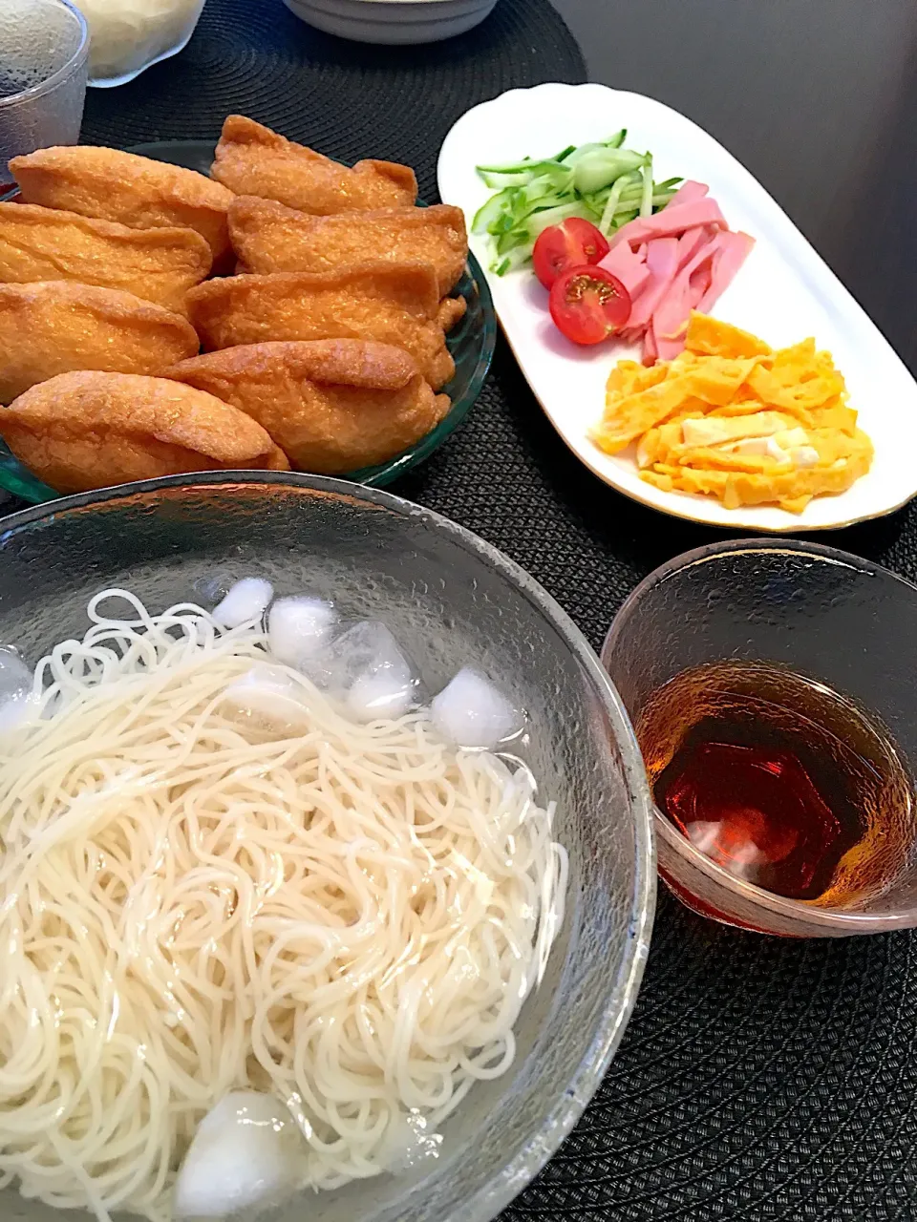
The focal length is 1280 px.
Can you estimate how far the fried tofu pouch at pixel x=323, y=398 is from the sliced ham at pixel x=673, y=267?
6.6 inches.

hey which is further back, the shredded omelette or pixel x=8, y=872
The shredded omelette.

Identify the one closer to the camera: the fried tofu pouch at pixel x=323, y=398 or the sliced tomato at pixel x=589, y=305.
The fried tofu pouch.

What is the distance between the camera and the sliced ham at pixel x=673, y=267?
18.9 inches.

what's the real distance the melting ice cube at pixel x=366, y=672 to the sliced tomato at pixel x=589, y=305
7.4 inches.

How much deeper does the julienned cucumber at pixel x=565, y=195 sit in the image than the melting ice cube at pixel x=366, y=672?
6.6 inches.

